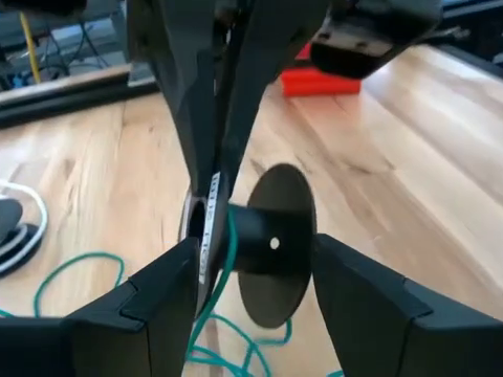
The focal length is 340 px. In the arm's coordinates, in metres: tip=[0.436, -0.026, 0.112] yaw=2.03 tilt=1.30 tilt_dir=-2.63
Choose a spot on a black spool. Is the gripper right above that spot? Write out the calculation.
Black spool: at (269, 257)
Going straight down, the gripper lands at: (269, 306)
Error right in the picture ≈ 0.003 m
Error up in the picture ≈ 0.014 m
Picture right, in the arm's axes = (cos(yaw), sin(yaw)) = (cos(2.03), sin(2.03)) = (-0.443, 0.896)
Picture up, in the arm's axes = (-sin(yaw), cos(yaw)) = (-0.896, -0.443)
Move = error right · picture right + error up · picture up = 0.003 · (-0.443, 0.896) + 0.014 · (-0.896, -0.443) = (-0.014, -0.004) m
New position = tip + move = (0.436, -0.026) + (-0.014, -0.004) = (0.422, -0.030) m
Length of the move = √((-0.014)² + (-0.004)²) = 0.015 m
Lined up (within 0.02 m)? 0.015 < 0.02, so yes
